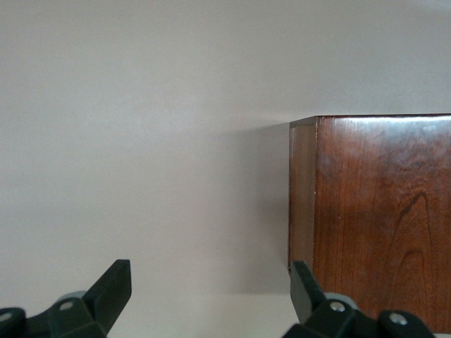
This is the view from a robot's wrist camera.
Query: To aim at the block at pixel (370, 176), where should the TCP go, across and up or down?
Result: 220 mm to the right, 35 mm up
